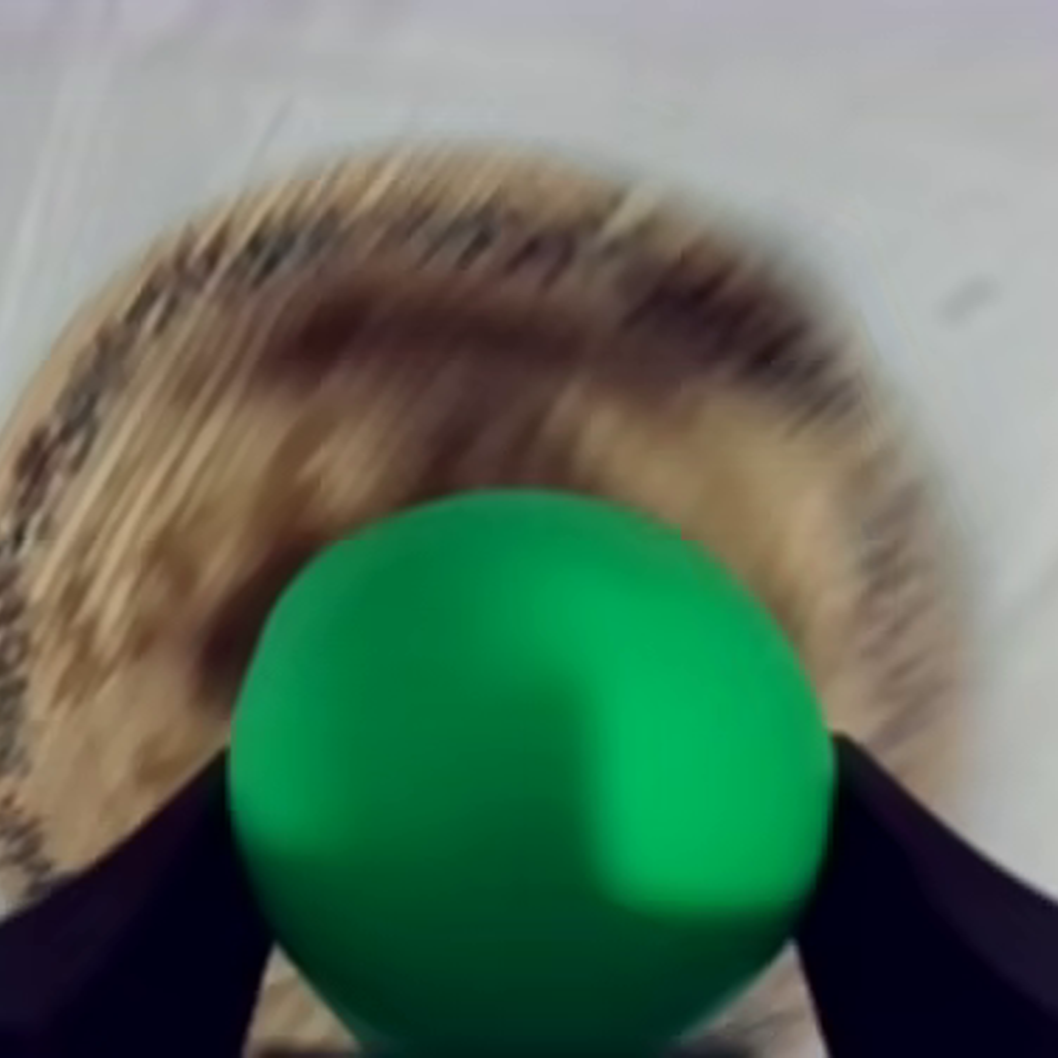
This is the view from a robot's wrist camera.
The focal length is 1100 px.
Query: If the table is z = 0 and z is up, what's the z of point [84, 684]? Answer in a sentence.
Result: Relative to the table, the height of point [84, 684] is 0 millimetres.
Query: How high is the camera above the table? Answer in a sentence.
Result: The lens's height over the table is 306 millimetres.
